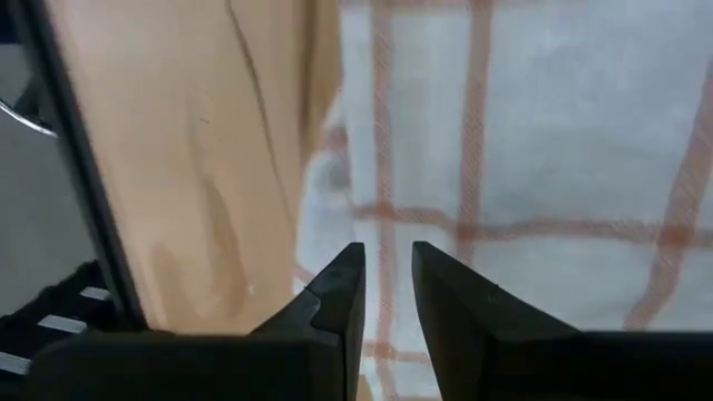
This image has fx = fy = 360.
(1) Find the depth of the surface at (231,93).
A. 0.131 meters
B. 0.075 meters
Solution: A. 0.131 meters
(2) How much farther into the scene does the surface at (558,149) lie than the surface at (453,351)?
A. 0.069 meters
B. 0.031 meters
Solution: B. 0.031 meters
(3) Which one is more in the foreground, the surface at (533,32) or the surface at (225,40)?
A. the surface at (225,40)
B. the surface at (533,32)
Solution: B. the surface at (533,32)
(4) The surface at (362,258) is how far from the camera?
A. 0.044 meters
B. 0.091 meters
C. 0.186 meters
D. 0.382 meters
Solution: B. 0.091 meters
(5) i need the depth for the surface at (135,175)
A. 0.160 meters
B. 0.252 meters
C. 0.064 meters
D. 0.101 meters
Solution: A. 0.160 meters
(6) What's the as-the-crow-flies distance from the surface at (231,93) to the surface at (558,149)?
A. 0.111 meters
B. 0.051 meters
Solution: A. 0.111 meters
